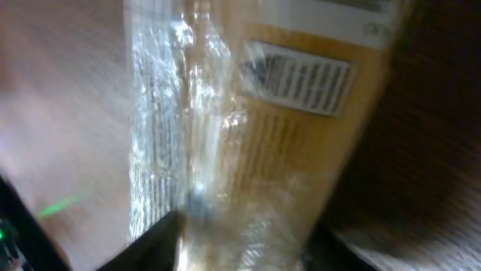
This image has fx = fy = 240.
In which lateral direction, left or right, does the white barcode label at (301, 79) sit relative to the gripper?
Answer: right
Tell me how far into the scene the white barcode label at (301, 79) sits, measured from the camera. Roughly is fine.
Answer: 6 centimeters
